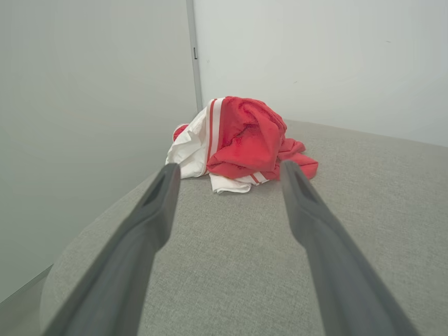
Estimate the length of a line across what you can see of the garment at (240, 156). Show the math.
True size ≈ 12.5 cm
Opposite edges: (227, 97), (248, 190)
Size in pixels = sqrt((248 - 227)^2 + (190 - 97)^2) = 95 px
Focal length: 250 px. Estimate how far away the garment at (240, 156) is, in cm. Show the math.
Distance from the camera = focal length * true size / size in pixels = 250 * 12.5 / 95 = 32.9 cm
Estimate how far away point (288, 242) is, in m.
0.262
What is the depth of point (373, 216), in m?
0.283
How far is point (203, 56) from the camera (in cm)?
83.0
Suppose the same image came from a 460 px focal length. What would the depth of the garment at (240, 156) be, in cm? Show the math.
Distance from the camera = focal length * true size / size in pixels = 460 * 12.5 / 95 = 60.5 cm
